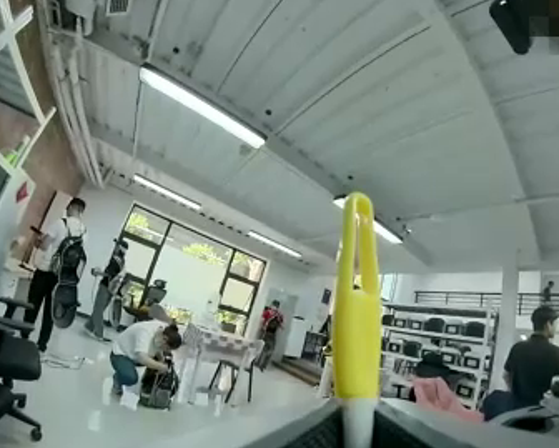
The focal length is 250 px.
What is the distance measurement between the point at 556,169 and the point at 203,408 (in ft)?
13.922

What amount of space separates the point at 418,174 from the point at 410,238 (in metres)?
1.561

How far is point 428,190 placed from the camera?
8.343 ft

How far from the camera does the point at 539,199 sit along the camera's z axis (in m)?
1.680

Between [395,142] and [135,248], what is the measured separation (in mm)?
5245

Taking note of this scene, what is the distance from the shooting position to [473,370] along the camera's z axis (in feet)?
7.205

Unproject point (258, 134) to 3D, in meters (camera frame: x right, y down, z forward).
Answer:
(-0.198, -0.785, 2.267)

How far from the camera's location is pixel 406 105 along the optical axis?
181.4cm

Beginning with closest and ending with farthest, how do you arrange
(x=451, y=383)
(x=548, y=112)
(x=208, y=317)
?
(x=548, y=112)
(x=451, y=383)
(x=208, y=317)

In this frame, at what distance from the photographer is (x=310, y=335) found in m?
5.283

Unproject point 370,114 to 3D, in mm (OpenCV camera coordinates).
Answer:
(731, -980, 2056)

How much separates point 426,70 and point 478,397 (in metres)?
3.541

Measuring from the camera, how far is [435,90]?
5.188 ft

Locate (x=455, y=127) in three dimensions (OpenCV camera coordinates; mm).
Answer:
(1381, -879, 1740)

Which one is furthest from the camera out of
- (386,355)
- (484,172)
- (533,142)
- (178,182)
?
(178,182)

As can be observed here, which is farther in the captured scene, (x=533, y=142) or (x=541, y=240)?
(x=541, y=240)

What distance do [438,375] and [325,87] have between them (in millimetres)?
3473

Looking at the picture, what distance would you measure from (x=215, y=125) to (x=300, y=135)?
1.001 m

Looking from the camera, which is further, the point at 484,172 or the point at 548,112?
the point at 484,172

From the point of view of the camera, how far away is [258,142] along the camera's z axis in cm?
232.1

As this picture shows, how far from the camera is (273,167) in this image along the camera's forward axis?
330.6 cm

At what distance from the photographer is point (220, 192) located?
433.7 cm
